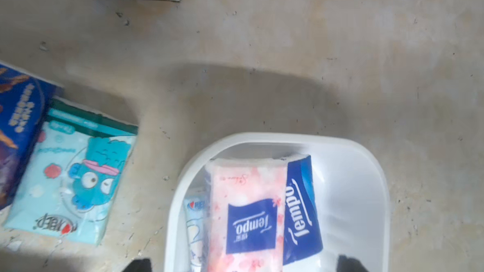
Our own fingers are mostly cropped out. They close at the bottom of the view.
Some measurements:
(1) How far ahead along the tool axis is the storage box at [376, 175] from the TCP?
Solution: 101mm
(2) Please say distance from gripper finger tip until the pink packet.
Solution: 68mm
(3) distance left right from fingers to the storage box?
Solution: right: 94mm
